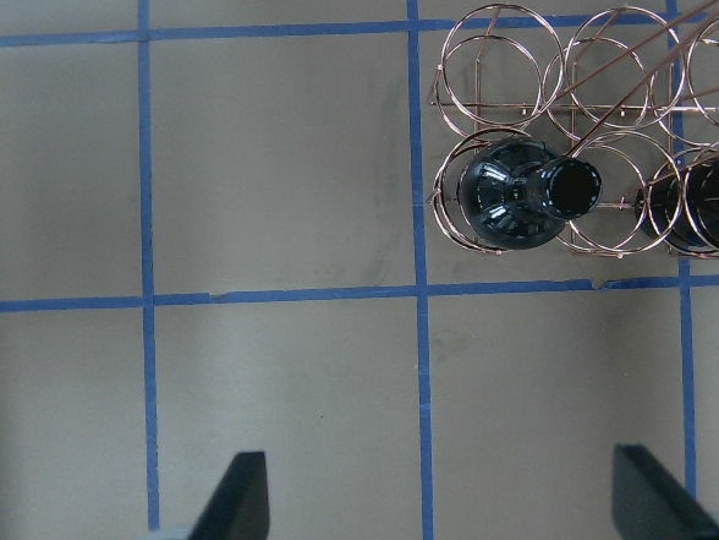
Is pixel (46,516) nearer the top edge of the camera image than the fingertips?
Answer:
no
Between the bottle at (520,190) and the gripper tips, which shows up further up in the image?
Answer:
the bottle at (520,190)
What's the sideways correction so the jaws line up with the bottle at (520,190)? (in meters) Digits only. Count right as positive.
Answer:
0.057
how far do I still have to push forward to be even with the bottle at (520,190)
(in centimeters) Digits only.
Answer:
16.0
